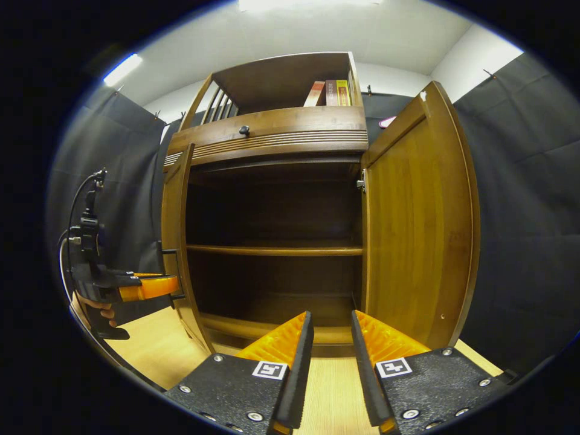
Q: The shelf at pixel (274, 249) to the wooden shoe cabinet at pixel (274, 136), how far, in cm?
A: about 28.3 cm
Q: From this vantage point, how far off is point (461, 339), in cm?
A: about 49.9 cm
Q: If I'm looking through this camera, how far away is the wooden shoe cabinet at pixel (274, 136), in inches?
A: about 15.6 in
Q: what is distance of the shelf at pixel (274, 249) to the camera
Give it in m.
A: about 0.412 m
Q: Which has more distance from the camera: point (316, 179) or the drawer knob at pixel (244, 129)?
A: point (316, 179)
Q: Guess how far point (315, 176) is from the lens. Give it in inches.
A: about 23.1 in
